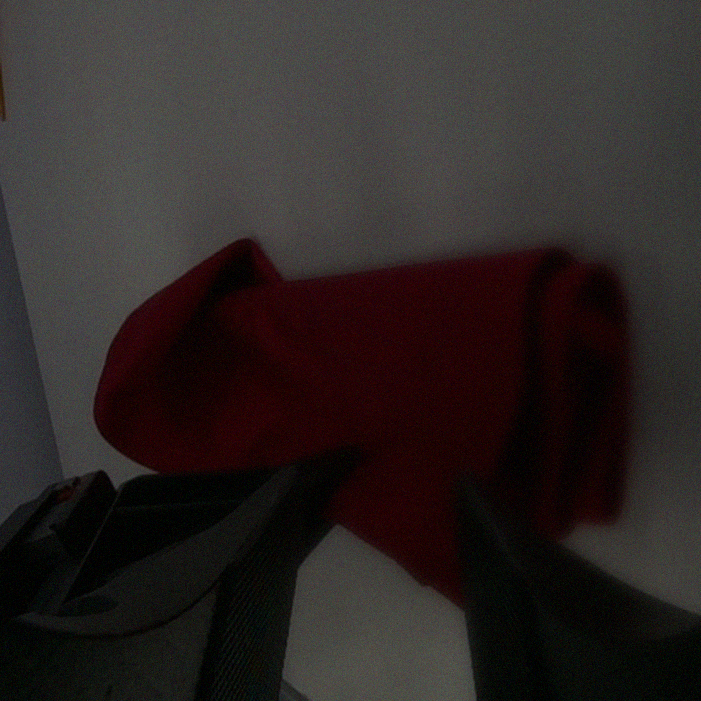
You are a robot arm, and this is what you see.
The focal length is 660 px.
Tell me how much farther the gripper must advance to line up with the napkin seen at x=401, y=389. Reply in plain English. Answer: The gripper's remaining advance to be level with the napkin seen at x=401, y=389 is 57 millimeters.
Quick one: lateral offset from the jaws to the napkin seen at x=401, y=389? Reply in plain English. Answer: Measured left/right from the fingertips, the napkin seen at x=401, y=389 sits 7 millimeters to the right.
